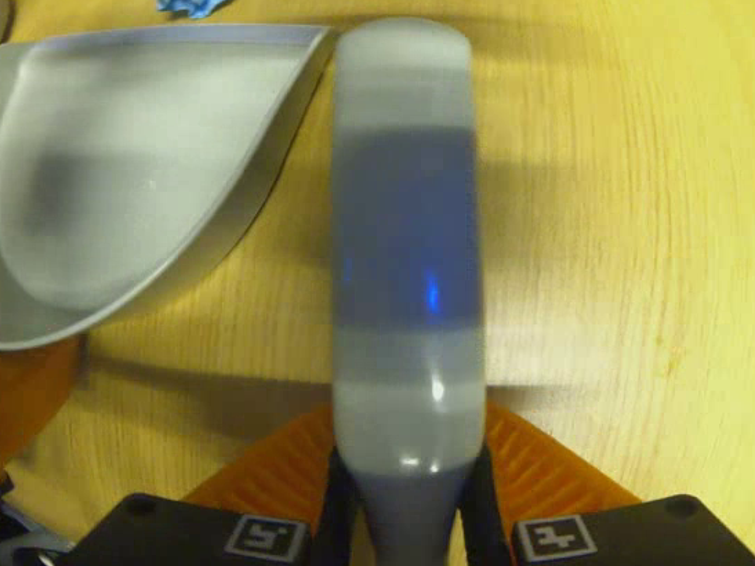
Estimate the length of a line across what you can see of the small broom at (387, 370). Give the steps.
Actual size ≈ 3.5 cm
Opposite edges: (334, 371), (483, 369)
Apparent size = √((483 − 334)² + (371 − 369)²) = 149 px
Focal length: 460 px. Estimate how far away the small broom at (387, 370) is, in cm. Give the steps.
Depth = focal length × actual size ÷ apparent size = 460 × 3.5 ÷ 149 = 10.8 cm
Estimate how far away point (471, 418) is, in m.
0.102
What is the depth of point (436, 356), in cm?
9.9
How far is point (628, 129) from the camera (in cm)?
15.3
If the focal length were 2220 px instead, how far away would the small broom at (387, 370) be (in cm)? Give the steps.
Depth = focal length × actual size ÷ apparent size = 2220 × 3.5 ÷ 149 = 52.1 cm
